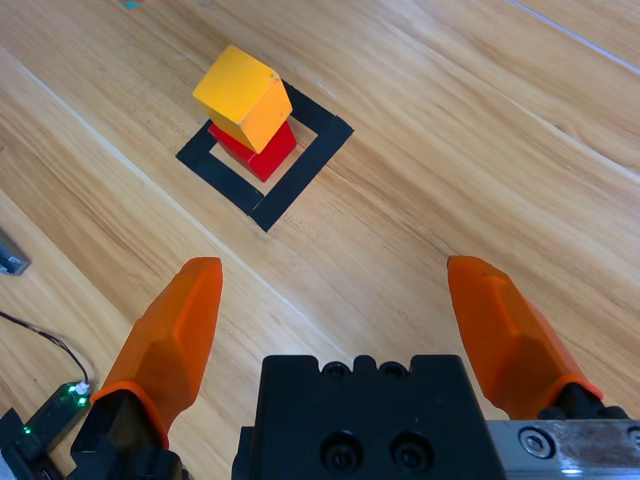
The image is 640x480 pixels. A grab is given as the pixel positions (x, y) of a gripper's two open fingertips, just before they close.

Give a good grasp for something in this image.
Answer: [[209, 158], [291, 66]]

